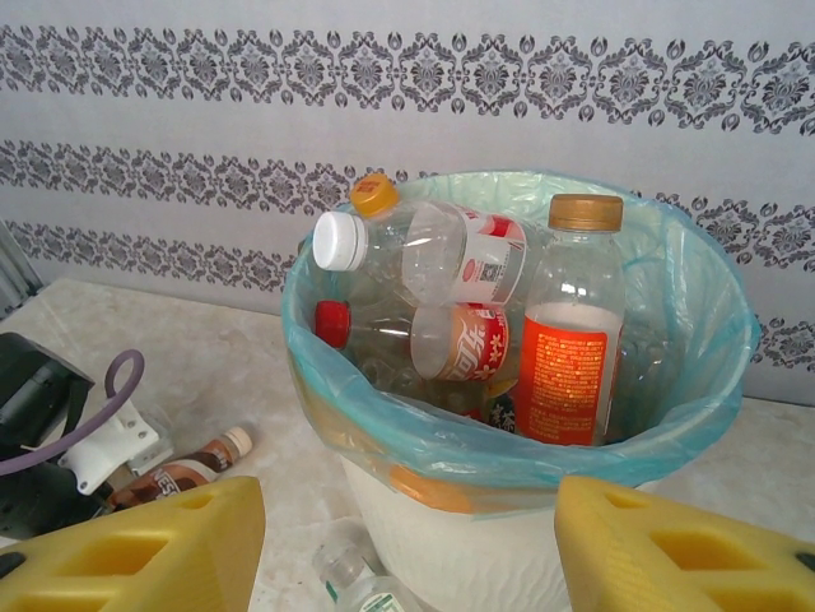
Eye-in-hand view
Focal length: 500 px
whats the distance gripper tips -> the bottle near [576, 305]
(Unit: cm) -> Estimated at 22.0 cm.
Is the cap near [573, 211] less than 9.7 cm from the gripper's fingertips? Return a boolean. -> False
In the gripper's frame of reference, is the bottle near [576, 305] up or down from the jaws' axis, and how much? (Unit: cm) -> You'd move 5.0 cm down.
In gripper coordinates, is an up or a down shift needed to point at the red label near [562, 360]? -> Shift down.
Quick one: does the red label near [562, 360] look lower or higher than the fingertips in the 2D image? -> In the 2D image, the red label near [562, 360] appears higher than the fingertips.
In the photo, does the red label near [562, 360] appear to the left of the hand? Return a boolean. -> False
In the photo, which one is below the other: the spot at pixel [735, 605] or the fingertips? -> The spot at pixel [735, 605] appears below the fingertips in the photo.
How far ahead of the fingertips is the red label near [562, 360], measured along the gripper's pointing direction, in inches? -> Roughly 7.1 in.
